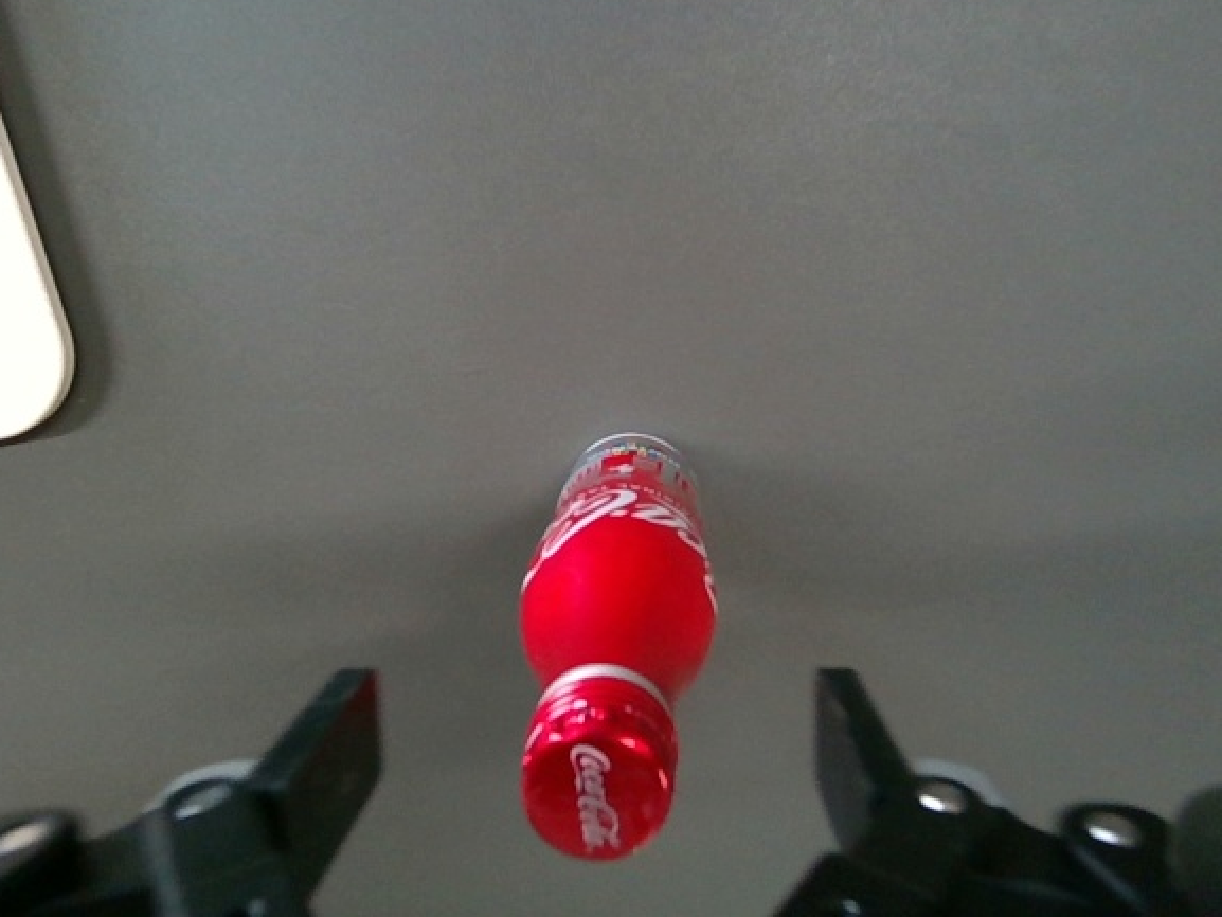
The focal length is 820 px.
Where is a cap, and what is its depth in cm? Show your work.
Pixel: (598, 767)
Edge pixels: (588, 859), (608, 678)
Apparent span = √((608 − 588)² + (859 − 678)²) = 182 px
Real span ≈ 3.2 cm
Distance = focal length × real span / apparent span = 820 × 3.2 / 182 = 14.4 cm
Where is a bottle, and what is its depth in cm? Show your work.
Pixel: (617, 589)
Edge pixels: (526, 646), (708, 646)
Apparent span = 708 − 526 = 182 px
Real span ≈ 4.4 cm
Distance = focal length × real span / apparent span = 820 × 4.4 / 182 = 19.8 cm
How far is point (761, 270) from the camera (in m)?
0.301
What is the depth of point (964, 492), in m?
0.315
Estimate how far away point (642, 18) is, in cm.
28.7
